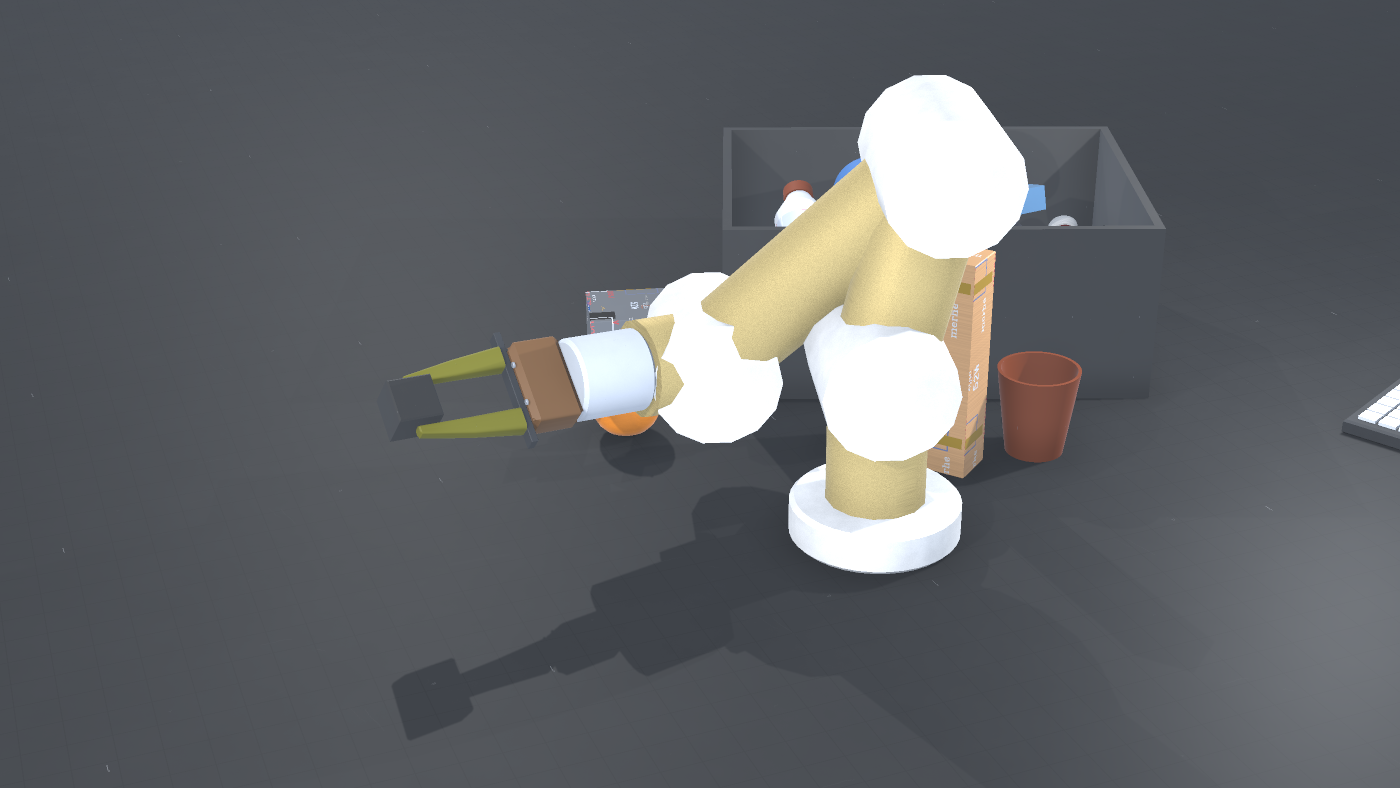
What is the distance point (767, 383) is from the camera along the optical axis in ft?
5.202

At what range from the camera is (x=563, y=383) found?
1.553 m

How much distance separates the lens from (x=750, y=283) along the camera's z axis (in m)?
1.546

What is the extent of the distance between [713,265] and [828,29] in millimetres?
999

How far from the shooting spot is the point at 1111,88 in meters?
2.715

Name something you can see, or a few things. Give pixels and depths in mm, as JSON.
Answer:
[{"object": "cup", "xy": [1037, 403], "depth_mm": 1668}]

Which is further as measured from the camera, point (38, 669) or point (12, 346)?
point (12, 346)

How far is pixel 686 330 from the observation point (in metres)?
1.569

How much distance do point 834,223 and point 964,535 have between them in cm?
29.2

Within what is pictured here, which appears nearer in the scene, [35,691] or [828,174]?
[35,691]

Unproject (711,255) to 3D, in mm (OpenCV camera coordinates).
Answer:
(13, -154, 2152)

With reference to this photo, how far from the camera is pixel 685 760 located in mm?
1313

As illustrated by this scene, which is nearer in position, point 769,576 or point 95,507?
point 769,576

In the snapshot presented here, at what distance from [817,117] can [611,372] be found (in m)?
1.133

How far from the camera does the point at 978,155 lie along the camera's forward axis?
139.5cm

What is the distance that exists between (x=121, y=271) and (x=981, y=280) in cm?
101.2

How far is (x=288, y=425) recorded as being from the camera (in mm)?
1778

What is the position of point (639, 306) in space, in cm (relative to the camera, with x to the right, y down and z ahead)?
(-5.8, -8.4, 186.3)
